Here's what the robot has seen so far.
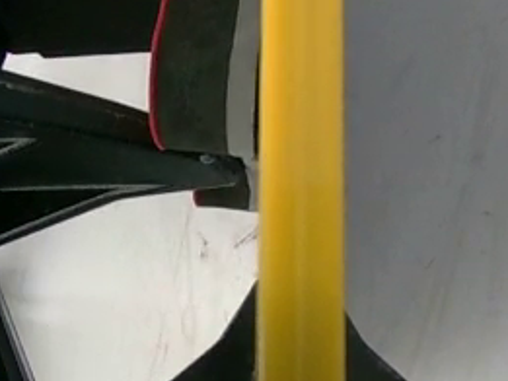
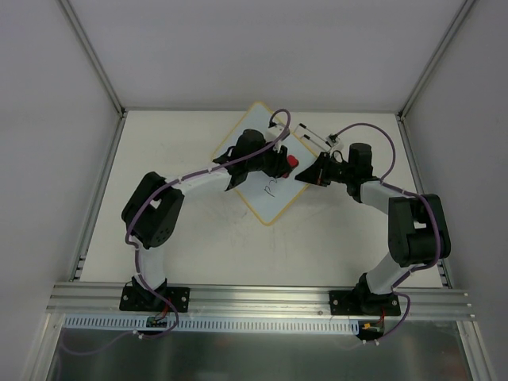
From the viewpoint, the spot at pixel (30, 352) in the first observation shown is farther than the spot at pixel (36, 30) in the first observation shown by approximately 16.1 in.
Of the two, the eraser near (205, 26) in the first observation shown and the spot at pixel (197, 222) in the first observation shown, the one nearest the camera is the eraser near (205, 26) in the first observation shown.
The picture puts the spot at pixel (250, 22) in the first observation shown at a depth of 4.7 in.
